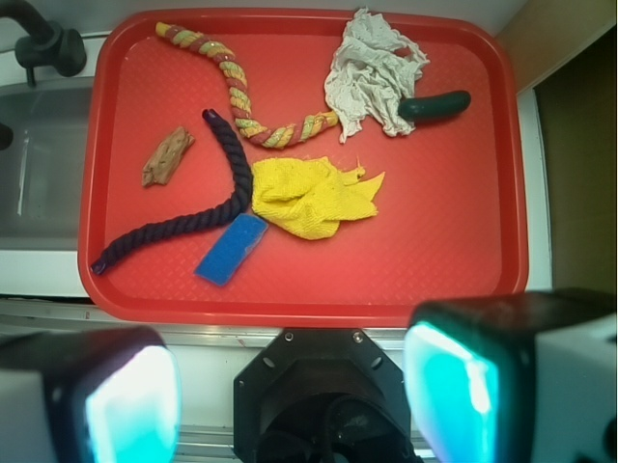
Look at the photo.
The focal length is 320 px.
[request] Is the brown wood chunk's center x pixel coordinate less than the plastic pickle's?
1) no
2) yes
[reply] 2
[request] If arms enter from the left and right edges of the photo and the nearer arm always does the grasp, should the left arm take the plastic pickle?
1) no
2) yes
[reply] 1
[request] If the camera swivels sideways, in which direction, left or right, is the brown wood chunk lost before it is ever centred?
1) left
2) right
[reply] 2
